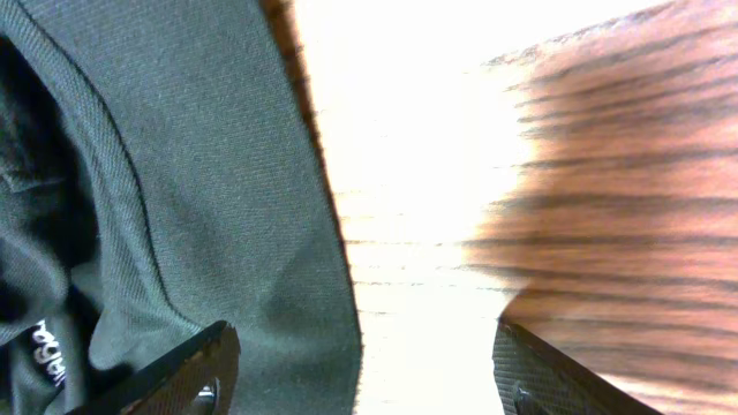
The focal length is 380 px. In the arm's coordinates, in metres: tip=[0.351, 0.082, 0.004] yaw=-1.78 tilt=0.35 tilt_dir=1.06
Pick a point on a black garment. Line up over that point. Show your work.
Black garment: pixel (167, 229)
Where the gripper would land: (383, 307)
Error right in the image ~ -0.068 m
Error up in the image ~ 0.019 m
Image right, in the arm's axes = (cos(yaw), sin(yaw)) = (cos(-1.78), sin(-1.78)) = (-0.208, -0.978)
Image up, in the arm's axes = (-sin(yaw), cos(yaw)) = (0.978, -0.208)
Move = error right * image right + error up * image up = -0.068 * (-0.208, -0.978) + 0.019 * (0.978, -0.208) = (0.033, 0.063) m
Goal = tip + move = (0.351, 0.082) + (0.033, 0.063) = (0.384, 0.145) m
Length of the move = sqrt(0.033**2 + 0.063**2) = 0.071 m
Lined up before the move (within 0.02 m)? 0.071 >= 0.02, so no
